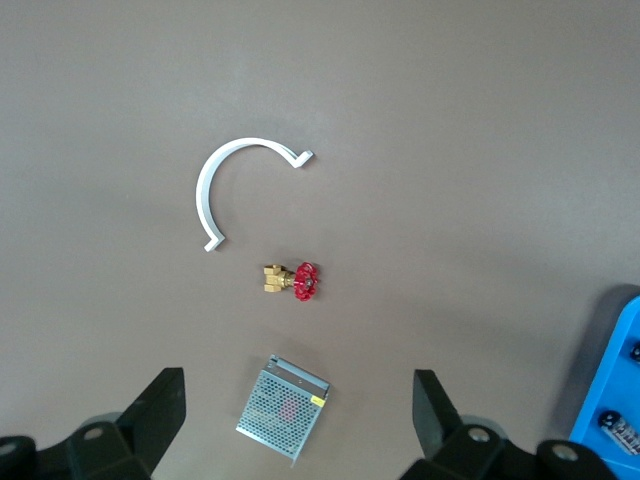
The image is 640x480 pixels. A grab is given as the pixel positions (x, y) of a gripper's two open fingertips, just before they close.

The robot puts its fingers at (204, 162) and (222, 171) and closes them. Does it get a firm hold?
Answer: Yes

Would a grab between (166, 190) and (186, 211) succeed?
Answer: No

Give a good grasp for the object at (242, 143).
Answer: [[213, 148], [227, 165]]

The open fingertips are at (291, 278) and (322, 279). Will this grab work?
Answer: Yes

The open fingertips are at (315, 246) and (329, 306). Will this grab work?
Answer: No

